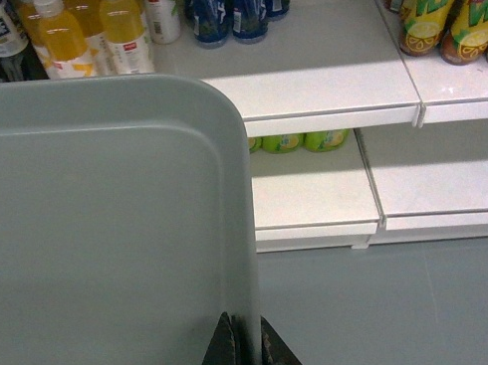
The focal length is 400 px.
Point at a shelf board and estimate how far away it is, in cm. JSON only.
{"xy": [315, 201], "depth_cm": 88.3}
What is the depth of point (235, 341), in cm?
8.5
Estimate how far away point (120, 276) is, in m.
0.114
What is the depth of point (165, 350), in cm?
10.3
